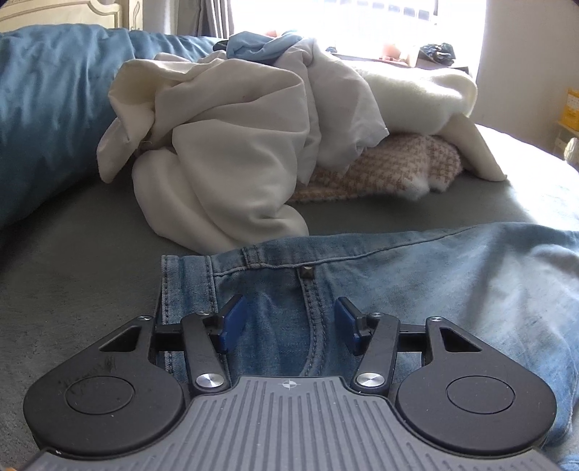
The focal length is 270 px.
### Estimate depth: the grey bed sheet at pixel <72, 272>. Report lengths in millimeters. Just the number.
184

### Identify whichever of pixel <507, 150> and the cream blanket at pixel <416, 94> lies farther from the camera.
pixel <507, 150>

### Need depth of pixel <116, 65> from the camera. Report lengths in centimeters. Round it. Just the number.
28

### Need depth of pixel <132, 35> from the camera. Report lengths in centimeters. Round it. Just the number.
37

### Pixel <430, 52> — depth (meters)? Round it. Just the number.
1.28

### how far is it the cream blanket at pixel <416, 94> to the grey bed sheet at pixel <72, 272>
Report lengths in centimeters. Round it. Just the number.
41

